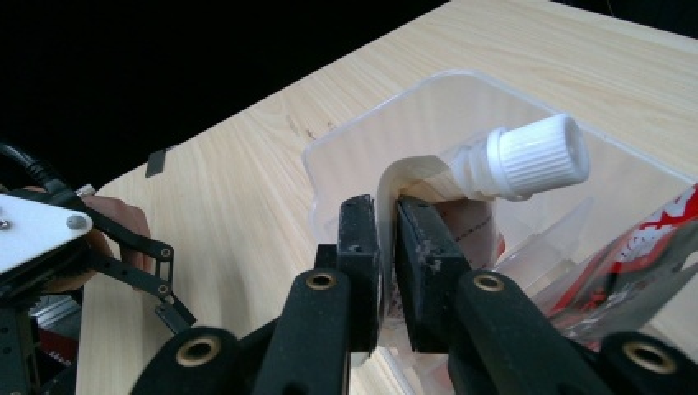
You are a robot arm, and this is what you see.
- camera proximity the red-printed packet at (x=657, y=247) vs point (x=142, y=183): the red-printed packet at (x=657, y=247)
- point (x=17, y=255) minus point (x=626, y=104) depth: -15.2 cm
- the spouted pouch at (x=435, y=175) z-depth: 10.0 cm
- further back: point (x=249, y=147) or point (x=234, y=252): point (x=249, y=147)
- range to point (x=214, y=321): 27.3 cm
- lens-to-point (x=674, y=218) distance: 11.2 cm
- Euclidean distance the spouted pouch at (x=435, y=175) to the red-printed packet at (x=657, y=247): 7.5 cm
